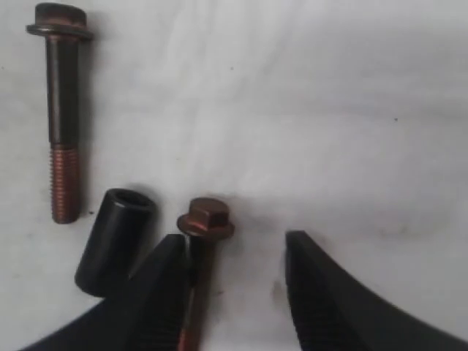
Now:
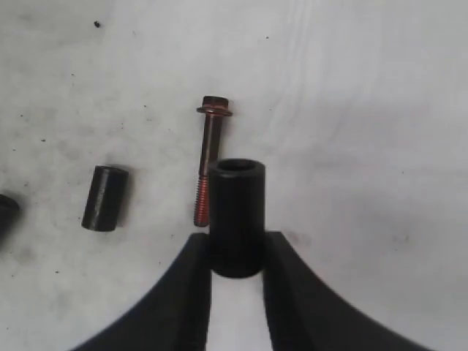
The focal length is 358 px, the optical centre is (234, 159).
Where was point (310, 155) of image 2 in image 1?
[235, 97]
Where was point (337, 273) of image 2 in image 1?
hidden
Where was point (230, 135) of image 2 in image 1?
[102, 72]
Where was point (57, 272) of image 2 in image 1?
out of view
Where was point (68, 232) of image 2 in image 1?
out of view
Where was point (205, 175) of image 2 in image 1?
[56, 139]
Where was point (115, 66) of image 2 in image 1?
out of view
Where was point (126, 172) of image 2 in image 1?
out of view
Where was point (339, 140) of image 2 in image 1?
[284, 67]
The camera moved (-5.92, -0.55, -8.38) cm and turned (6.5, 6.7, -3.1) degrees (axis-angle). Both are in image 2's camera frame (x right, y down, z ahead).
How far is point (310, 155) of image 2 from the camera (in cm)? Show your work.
Same point in image 1: (235, 97)
Lens distortion: small
Corrected for the turn = (235, 97) rotated by (-6.5, -6.7, 3.1) degrees = (195, 137)
Parallax in x = 195 - 310 = -115 px
Pixels from centre = 195 - 234 = -39 px
Depth = (focal length * move right - pixels from centre * move ahead) / parallax = (358 * (-5.92) - (-39) * (-8.38)) / (-115) = (-2119.36 - 326.82) / (-115) = -2446.18 / (-115) = 21.3 cm
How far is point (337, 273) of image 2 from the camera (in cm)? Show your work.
Same point in image 1: hidden, so can't triangulate
Estimated depth ≈ 21.4 cm
